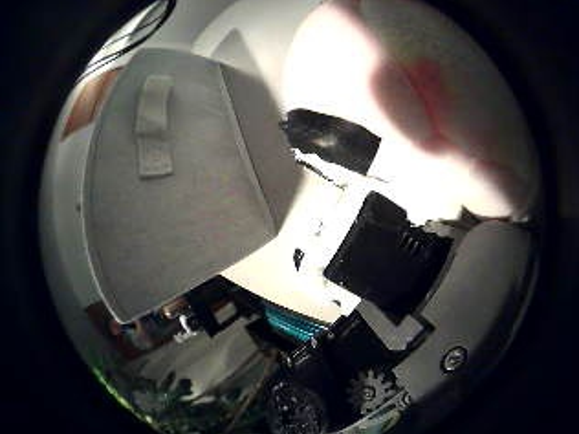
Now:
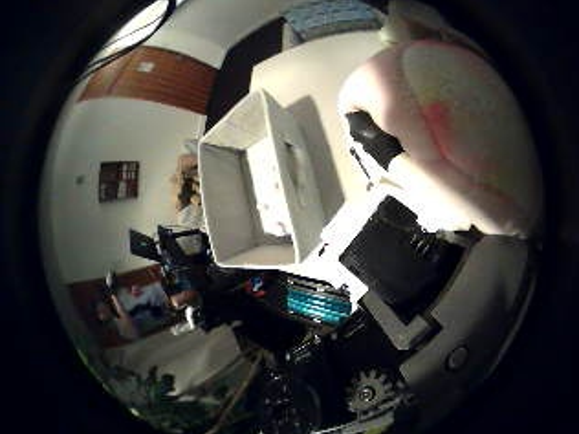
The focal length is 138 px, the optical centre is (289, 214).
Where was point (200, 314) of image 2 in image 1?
[196, 320]
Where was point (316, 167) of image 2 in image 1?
[239, 103]
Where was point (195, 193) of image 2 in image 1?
hidden
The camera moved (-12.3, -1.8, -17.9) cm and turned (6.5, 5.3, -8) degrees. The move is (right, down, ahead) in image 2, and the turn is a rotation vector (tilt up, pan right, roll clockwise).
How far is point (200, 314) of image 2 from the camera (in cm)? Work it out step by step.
In image 1: (196, 320)
Lens distortion: too large to triangulate
Depth ≈ 58.7 cm
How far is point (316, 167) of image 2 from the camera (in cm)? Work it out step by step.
In image 1: (239, 103)
Lens distortion: too large to triangulate
Depth ≈ 33.0 cm
